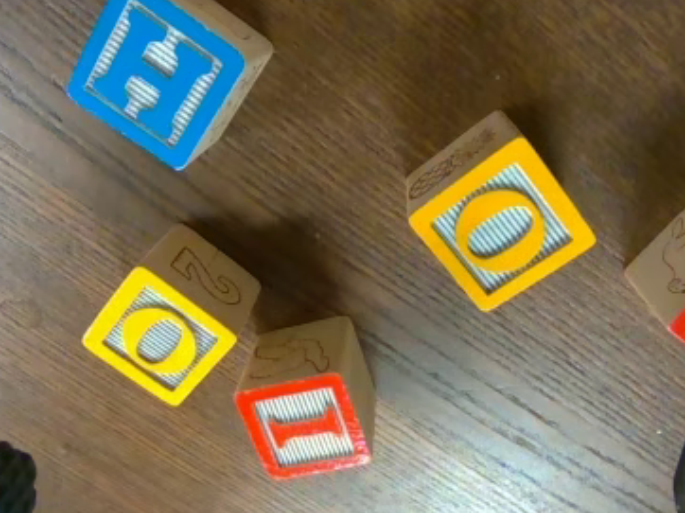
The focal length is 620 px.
Along where the gripper points, the separation between its tips and the yellow-faced cube seen at (496, 220) is 0.052 m.
Measured against the claw, the yellow-faced cube seen at (496, 220) lies right.
In the gripper's frame, the yellow-faced cube seen at (496, 220) sits relative to its pointing line, up or down, at 0.021 m up.
The red-faced cube seen at (307, 396) sits 0.061 m from the gripper's fingertips.
